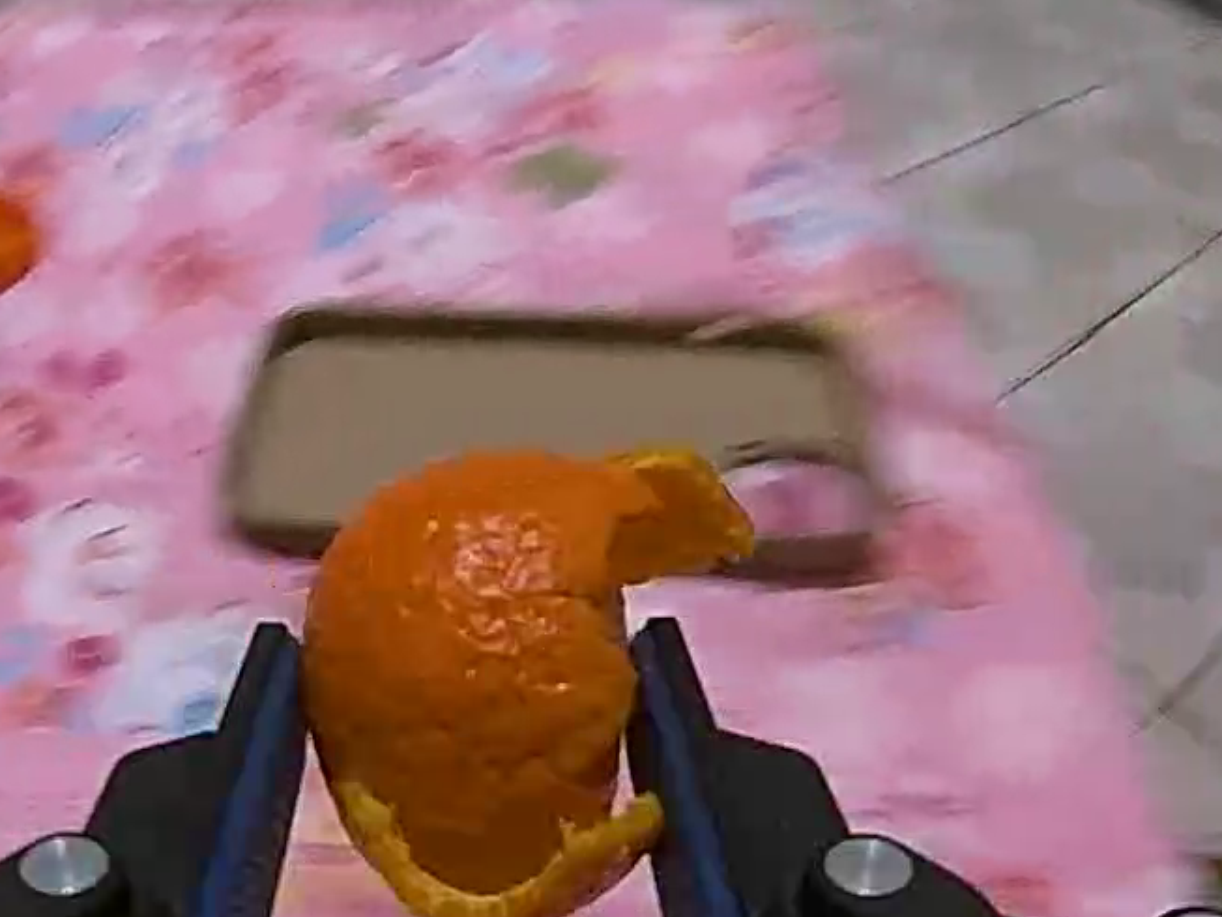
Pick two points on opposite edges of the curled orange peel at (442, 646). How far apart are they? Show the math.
Real size: about 3.4 cm
Edge pixels: (307, 601), (634, 710)
Size in pixels = sqrt((634 - 307)^2 + (710 - 601)^2) = 345 px
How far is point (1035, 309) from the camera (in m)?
1.053
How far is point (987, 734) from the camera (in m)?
0.206
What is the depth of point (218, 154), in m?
0.370
